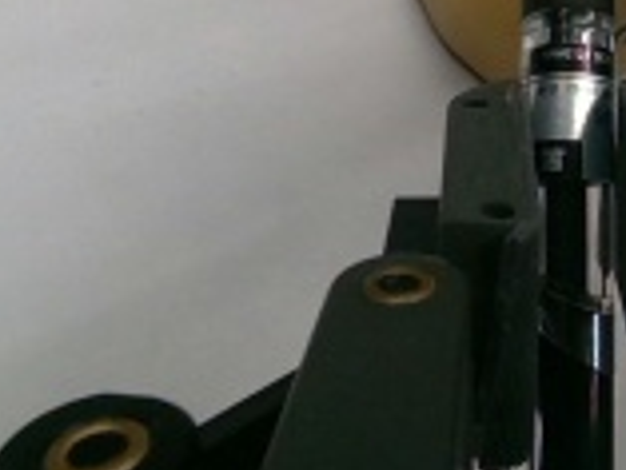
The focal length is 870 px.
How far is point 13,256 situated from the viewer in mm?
182

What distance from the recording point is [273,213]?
0.202m

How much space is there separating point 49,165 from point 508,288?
0.140 metres

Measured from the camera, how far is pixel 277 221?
200 mm

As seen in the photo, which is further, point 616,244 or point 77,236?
point 77,236

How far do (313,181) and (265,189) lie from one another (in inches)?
0.46

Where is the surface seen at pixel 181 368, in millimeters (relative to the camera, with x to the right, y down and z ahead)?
(-24, 25, 178)

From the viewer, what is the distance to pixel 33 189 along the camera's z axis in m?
0.191

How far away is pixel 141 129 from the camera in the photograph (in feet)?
0.673

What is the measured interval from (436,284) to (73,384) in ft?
0.380

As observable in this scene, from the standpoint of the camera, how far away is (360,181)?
212mm

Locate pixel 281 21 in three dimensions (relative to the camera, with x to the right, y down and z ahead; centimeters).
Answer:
(-0.8, -5.7, 23.5)

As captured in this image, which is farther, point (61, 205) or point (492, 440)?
point (61, 205)

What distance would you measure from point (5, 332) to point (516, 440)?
11.7 centimetres

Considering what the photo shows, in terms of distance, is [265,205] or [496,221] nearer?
[496,221]

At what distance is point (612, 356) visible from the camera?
0.088 m

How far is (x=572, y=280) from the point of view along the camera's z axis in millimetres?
88
